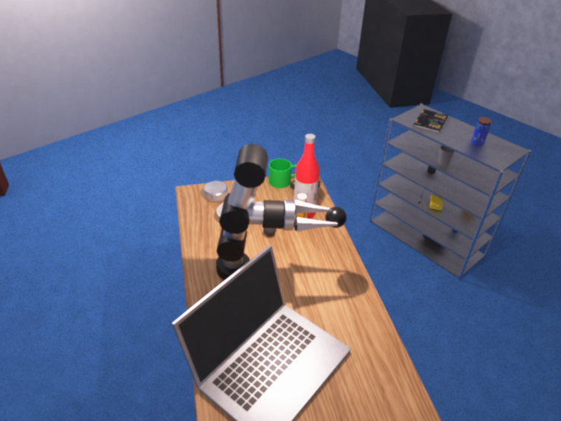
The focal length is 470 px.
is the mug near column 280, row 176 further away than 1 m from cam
Yep
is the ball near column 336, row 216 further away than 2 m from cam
Nope
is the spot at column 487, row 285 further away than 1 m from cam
Yep
